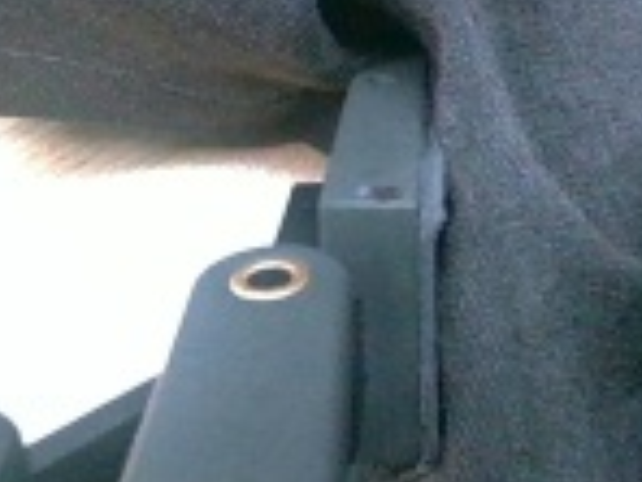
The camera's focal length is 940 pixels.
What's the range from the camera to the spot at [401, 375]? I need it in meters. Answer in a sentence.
The camera is separated from the spot at [401, 375] by 0.085 m.

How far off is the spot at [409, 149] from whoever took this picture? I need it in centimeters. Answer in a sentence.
The camera is separated from the spot at [409, 149] by 8.7 cm.

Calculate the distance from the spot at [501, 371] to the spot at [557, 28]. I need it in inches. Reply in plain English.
Straight-line distance, the spot at [501, 371] to the spot at [557, 28]: 1.3 in.

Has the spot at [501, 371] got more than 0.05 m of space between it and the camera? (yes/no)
yes

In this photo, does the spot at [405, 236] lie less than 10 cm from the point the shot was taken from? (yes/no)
yes

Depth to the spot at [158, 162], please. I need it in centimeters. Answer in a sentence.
In this image, the depth of the spot at [158, 162] is roughly 11.0 cm.

